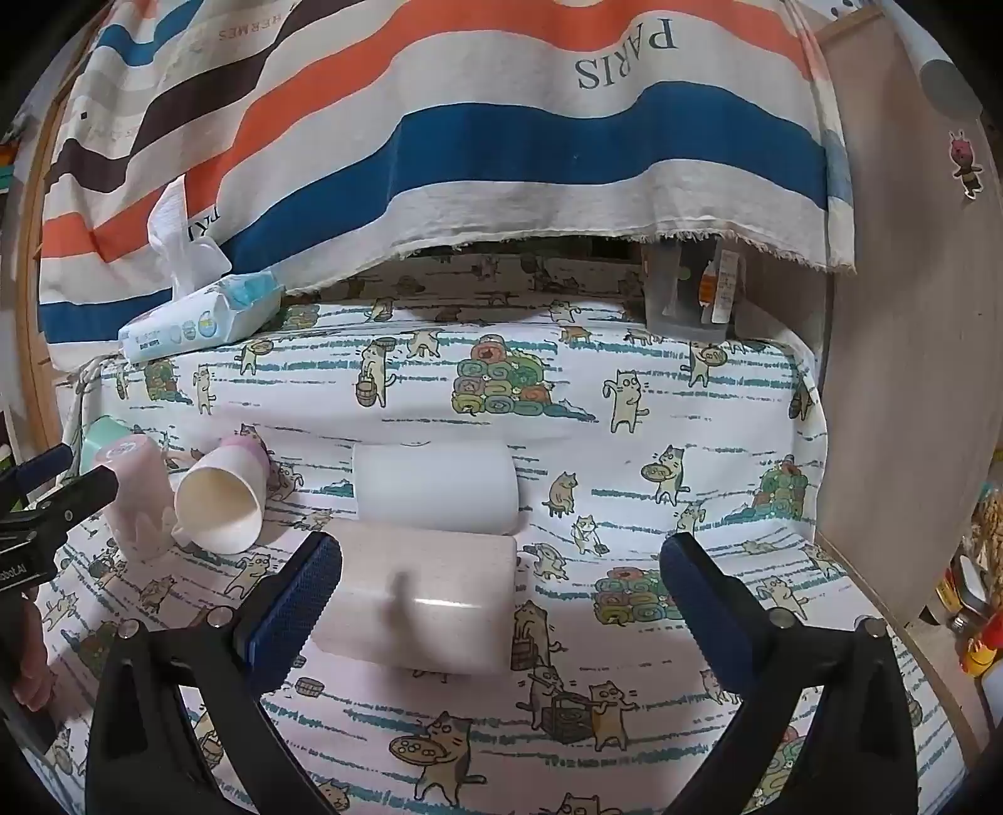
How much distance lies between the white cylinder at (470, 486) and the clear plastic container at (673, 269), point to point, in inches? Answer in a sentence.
The actual distance between the white cylinder at (470, 486) and the clear plastic container at (673, 269) is close to 9 inches.
